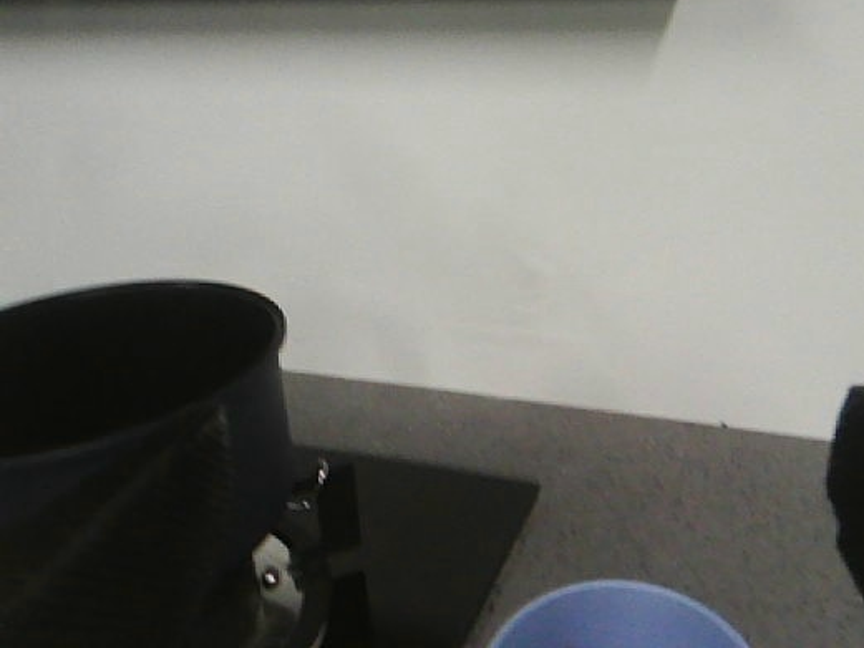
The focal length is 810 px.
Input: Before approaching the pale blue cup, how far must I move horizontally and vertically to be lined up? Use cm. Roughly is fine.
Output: 2 right, then 15 down
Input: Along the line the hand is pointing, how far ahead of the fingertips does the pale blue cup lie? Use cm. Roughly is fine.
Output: 12
